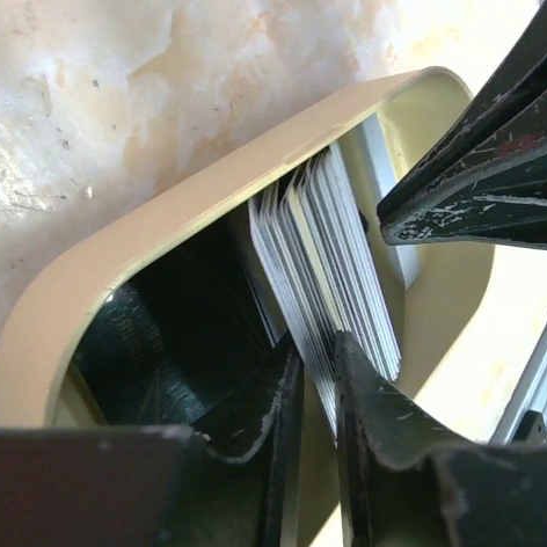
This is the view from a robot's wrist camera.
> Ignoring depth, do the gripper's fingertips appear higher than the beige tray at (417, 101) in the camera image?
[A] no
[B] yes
[A] no
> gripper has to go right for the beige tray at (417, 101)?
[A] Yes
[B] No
[A] Yes
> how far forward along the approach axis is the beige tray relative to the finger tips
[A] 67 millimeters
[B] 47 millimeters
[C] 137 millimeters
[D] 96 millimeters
[D] 96 millimeters
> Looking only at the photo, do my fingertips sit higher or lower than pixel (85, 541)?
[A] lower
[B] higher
[B] higher
